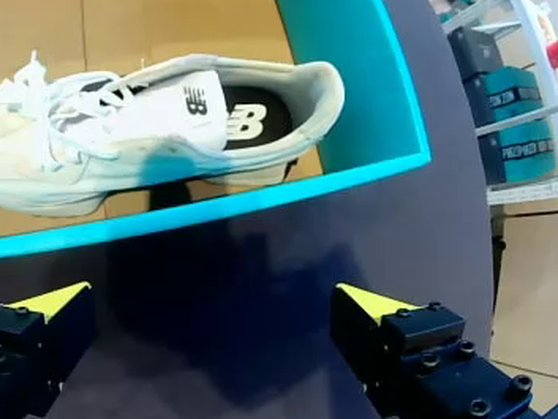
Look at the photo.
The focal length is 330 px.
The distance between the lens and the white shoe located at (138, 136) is 0.17 metres.
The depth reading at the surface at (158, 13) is 0.27 metres.
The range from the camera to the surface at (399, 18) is 0.41 metres.
